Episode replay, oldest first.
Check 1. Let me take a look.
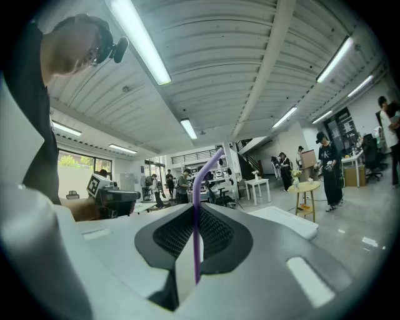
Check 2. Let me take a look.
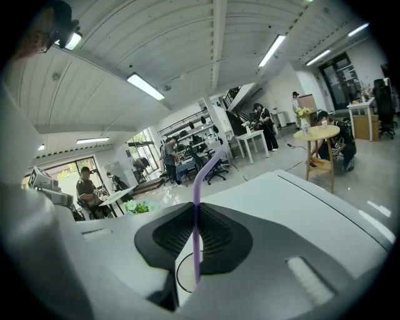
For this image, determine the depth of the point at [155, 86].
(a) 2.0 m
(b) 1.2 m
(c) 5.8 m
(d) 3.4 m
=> a
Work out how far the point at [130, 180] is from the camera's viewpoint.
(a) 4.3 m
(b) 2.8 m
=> a
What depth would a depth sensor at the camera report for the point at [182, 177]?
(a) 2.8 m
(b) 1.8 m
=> a
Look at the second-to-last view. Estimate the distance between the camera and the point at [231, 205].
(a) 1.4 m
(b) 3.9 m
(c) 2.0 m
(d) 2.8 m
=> d
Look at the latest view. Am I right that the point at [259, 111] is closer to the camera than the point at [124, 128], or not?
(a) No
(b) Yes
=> b
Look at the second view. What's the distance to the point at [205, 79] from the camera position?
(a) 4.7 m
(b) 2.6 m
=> b
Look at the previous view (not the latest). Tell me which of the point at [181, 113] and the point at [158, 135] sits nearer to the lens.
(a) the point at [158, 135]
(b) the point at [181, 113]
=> b
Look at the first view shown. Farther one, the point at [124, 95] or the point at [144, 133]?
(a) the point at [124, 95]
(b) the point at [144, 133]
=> b
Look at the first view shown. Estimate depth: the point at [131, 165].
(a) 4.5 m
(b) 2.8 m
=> a
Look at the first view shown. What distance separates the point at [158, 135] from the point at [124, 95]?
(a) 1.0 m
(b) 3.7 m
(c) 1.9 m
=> c
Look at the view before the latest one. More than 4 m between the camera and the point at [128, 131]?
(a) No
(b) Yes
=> a
